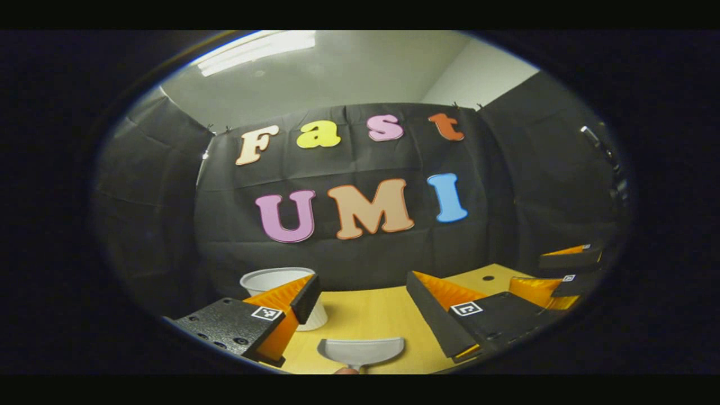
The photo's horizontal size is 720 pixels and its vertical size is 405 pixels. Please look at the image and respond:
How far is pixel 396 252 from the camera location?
0.670 metres

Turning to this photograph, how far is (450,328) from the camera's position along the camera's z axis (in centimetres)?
5.3

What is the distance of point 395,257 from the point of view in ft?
2.196

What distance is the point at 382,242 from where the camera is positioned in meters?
0.670

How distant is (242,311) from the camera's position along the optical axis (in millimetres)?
58
